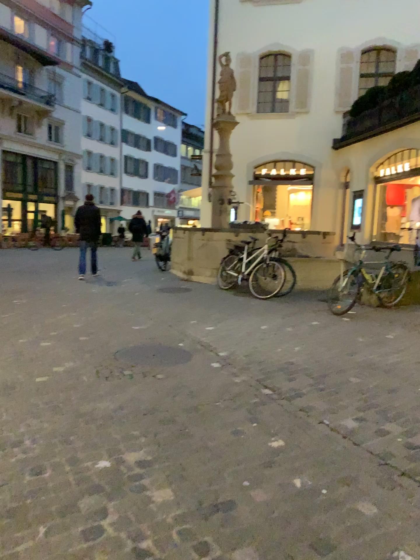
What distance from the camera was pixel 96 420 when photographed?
116 inches

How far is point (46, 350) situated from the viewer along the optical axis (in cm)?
438

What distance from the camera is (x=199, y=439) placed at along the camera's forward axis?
276 cm

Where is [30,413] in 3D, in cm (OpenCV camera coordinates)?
(-115, 90, 299)

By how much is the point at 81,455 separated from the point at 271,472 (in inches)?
40.3

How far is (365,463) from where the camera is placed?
2559 millimetres

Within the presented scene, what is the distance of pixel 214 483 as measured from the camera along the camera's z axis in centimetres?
229

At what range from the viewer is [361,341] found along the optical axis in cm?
498

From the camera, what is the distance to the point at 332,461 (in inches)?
101

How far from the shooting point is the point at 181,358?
173 inches

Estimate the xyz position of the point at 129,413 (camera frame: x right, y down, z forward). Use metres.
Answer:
(-0.53, 0.93, 3.07)

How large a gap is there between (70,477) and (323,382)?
2254mm

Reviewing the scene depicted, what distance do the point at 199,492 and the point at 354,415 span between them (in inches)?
57.1

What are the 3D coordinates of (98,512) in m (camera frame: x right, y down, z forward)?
(-0.49, 1.04, 2.03)

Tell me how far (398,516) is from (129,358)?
272 cm

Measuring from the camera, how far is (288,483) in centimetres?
233

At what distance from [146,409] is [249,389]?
0.89 m
